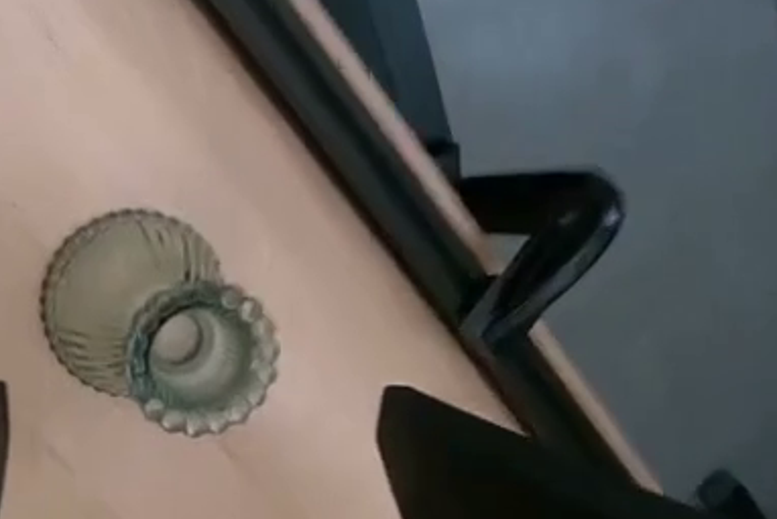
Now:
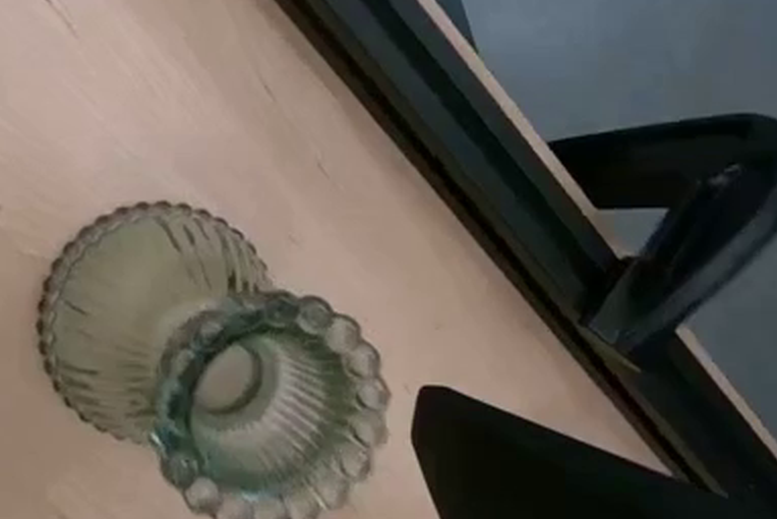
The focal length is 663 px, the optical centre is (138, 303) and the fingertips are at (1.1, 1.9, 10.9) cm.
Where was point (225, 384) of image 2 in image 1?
[174, 341]
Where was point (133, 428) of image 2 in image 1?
[111, 376]
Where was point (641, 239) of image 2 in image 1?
[507, 260]
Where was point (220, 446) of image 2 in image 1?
[169, 383]
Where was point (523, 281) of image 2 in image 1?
[419, 288]
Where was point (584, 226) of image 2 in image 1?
[463, 249]
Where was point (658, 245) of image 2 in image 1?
[515, 267]
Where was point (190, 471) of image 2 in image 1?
[146, 392]
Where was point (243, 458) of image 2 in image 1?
[183, 391]
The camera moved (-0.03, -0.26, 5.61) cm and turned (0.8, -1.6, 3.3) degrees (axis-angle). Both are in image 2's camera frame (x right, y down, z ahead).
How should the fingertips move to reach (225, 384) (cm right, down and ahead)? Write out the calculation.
Match in image 1: (174, 341)
Lens distortion: small
Without the rotation = (174, 341) rotated by (-0.8, 1.6, -3.3) degrees = (195, 348)
Disparity in y = 348 - 384 = -36 px
Pixels from centre = 348 - 303 = 45 px
Depth = (focal length * move down - pixels from centre * move ahead) / disparity = (663 * (-0.26) - 45 * 5.61) / (-36) = (-172.38 - 252.45) / (-36) = -424.83 / (-36) = 11.8 cm
Right of the camera = (x - centre x) * depth / focal length = (225 - 138) * 11.8 / 663 = 1.5 cm
Down from the camera = (y - centre y) * depth / focal length = (384 - 303) * 11.8 / 663 = 1.4 cm
Offset = (right, down, depth) - fingertips = (1.5, 1.4, 11.8) - (1.1, 1.9, 10.9) = (0.4, -0.5, 0.9) cm
Between the fingers? maybe
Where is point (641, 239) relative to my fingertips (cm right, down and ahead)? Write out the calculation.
Match in image 1: (507, 260)
Lens distortion: small
Without the rotation = (507, 260) rotated by (-0.8, 1.6, -3.3) degrees = (528, 247)
Disparity in x = 528 - 641 = -113 px
Pixels from centre = 528 - 138 = 390 px
Depth = (focal length * move right - pixels from centre * move ahead) / disparity = (663 * (-0.03) - 390 * 5.61) / (-113) = (-19.89 - 2187.9) / (-113) = -2207.79 / (-113) = 19.5 cm
Right of the camera ~ 15.0 cm
Down from the camera ~ -1.9 cm
Offset = (right, down, depth) - fingertips = (15.0, -1.9, 19.5) - (1.1, 1.9, 10.9) = (13.9, -3.8, 8.6) cm
Between the fingers? no
